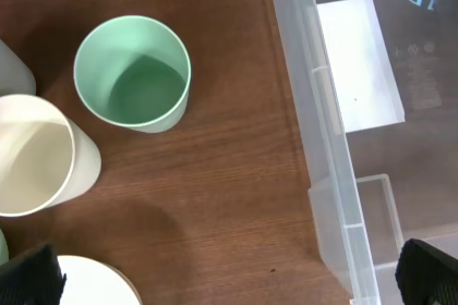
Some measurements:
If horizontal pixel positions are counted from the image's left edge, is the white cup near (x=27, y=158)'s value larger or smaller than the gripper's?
Smaller.
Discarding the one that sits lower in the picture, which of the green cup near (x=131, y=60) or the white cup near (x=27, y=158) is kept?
The green cup.
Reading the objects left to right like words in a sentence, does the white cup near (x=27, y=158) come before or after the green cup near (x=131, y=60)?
Before.
